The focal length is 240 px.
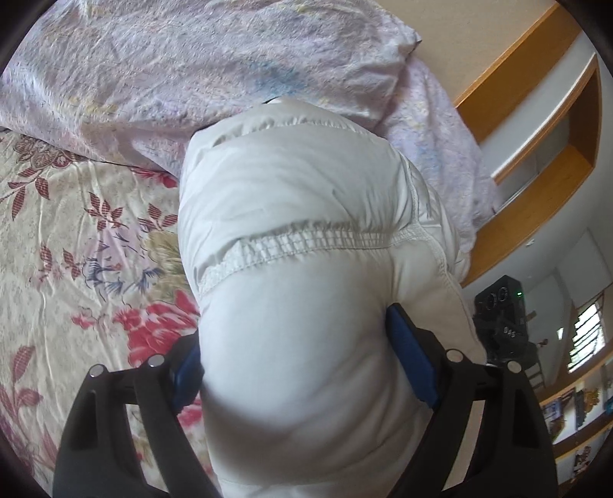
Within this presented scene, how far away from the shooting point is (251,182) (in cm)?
9.6

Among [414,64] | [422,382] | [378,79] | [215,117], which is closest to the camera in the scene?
[422,382]

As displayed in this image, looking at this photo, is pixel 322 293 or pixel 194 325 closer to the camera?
pixel 322 293

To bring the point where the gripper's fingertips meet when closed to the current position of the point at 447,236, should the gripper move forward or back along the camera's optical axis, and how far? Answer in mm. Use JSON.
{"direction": "forward", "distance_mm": 21}

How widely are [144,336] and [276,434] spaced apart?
4.62 inches

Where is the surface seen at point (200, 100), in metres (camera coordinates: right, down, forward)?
(-0.100, -0.143, 0.174)

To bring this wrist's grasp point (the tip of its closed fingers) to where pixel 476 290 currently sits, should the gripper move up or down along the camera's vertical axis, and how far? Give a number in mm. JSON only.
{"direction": "down", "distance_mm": 299}

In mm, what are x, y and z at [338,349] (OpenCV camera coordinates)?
(12, 36, 79)

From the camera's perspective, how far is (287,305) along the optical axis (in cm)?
7.9

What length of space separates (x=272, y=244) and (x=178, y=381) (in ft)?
0.203

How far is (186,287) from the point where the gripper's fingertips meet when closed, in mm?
100

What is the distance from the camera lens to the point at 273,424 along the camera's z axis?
0.065 metres

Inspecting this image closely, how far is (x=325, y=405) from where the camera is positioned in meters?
0.070

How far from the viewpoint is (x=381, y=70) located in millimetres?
222

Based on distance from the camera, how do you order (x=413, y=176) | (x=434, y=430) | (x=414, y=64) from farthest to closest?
(x=414, y=64) → (x=413, y=176) → (x=434, y=430)

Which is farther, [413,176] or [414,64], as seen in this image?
[414,64]

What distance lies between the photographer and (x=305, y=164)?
0.106 meters

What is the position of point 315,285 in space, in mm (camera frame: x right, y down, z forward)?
(4, 13, 85)

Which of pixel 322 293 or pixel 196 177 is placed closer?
pixel 322 293

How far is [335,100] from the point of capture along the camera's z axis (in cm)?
22.6

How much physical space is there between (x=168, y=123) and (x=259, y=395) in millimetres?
226

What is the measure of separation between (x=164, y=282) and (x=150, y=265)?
1.9 centimetres

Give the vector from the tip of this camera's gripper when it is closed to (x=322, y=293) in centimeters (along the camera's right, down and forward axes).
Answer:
(0.6, -1.9, -4.6)

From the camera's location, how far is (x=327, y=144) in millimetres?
119

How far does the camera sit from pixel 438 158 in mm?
322

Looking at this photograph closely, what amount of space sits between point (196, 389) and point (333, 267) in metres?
0.073

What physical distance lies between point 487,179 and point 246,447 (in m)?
0.659
